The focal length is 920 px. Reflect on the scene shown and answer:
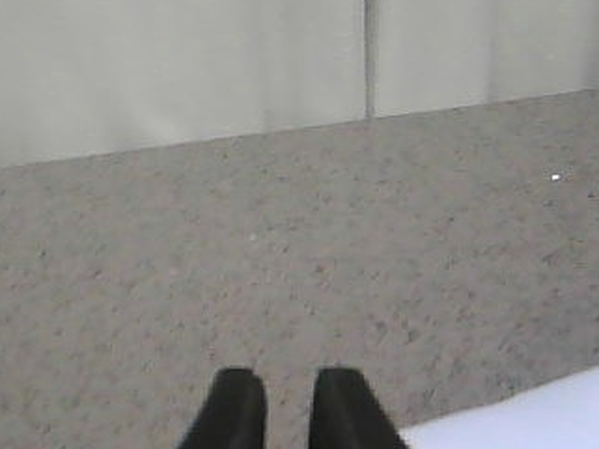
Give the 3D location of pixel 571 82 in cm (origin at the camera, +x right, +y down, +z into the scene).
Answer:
(20.2, -10.6, 68.2)

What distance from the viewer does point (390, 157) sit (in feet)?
1.923

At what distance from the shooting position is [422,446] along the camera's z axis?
0.313 metres

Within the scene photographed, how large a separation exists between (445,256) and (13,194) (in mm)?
252

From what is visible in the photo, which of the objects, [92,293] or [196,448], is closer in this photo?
[196,448]

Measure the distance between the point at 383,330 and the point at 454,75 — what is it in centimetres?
25.9

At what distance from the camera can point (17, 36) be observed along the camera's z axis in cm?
53.5

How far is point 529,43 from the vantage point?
654 millimetres

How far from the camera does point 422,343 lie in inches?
17.13

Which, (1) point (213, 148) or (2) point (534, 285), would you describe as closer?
(2) point (534, 285)

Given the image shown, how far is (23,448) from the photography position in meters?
0.377

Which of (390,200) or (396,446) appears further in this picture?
(390,200)

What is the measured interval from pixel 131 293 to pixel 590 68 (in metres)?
0.400

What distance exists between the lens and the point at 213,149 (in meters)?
0.591

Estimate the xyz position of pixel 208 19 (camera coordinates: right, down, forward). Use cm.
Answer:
(-5.6, -12.6, 55.9)

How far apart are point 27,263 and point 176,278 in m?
0.080

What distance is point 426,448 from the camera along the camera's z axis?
31.2cm

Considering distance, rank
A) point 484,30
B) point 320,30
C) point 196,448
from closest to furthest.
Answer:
point 196,448, point 320,30, point 484,30

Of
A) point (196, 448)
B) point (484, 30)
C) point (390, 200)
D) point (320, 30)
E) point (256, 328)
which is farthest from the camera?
point (484, 30)

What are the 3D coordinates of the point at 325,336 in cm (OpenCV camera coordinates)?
(1.2, 5.3, 43.7)

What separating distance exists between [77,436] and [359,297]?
0.154 m

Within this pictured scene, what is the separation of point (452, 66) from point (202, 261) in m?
0.250

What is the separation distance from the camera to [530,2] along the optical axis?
63.7cm
